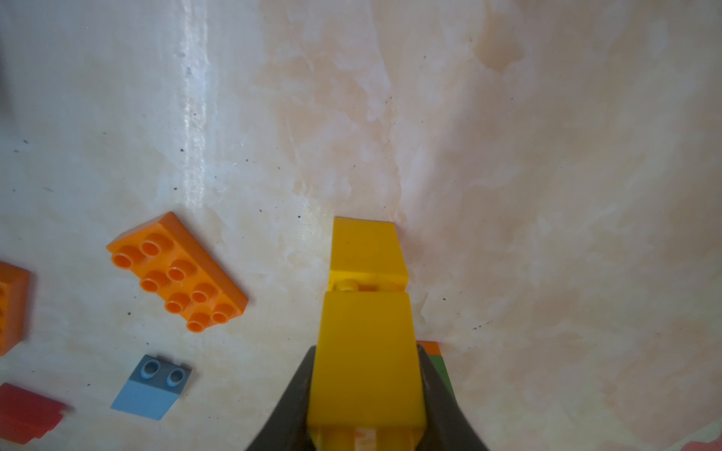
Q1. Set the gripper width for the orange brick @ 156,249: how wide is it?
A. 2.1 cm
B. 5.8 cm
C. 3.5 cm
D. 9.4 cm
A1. C.

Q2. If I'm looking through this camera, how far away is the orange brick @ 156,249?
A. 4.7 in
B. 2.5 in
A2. A.

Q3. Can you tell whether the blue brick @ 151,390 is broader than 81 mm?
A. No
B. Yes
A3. A.

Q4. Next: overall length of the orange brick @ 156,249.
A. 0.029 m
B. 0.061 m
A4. B.

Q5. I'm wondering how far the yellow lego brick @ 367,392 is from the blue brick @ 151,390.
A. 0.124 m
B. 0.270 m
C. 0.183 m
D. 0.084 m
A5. C.

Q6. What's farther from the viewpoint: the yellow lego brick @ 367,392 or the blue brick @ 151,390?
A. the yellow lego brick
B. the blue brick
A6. B.

